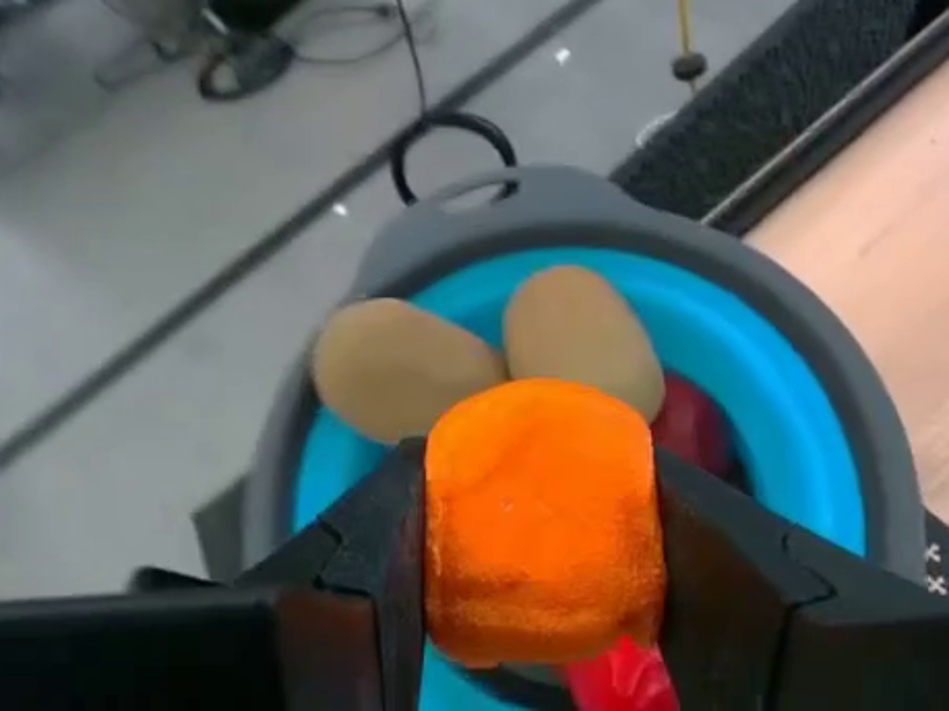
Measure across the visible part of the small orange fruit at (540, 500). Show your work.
Physical size ≈ 3.9 cm
Edge pixels: (534, 378), (549, 663)
Size in the image = √((549 - 534)² + (663 - 378)²) = 285 px
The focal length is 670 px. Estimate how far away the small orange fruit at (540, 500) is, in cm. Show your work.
Distance from the camera = focal length × physical size / size in the image = 670 × 3.9 / 285 = 9.2 cm
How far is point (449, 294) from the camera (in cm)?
25.6
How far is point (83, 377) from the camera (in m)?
1.694
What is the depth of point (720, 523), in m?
0.074
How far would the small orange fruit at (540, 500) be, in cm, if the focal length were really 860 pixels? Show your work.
Distance from the camera = focal length × physical size / size in the image = 860 × 3.9 / 285 = 11.8 cm
